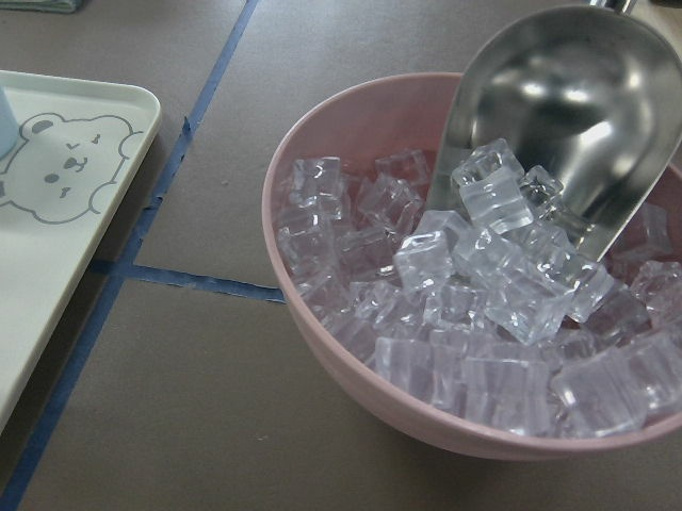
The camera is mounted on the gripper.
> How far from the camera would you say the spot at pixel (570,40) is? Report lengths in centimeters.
22.2 centimeters.
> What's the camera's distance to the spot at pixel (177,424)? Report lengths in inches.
9.9 inches.
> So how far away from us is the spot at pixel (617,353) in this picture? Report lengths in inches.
7.8 inches.
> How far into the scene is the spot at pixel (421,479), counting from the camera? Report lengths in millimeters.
242 millimeters.
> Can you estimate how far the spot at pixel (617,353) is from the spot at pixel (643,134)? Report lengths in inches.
3.8 inches.
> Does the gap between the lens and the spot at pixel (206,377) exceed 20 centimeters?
Yes.
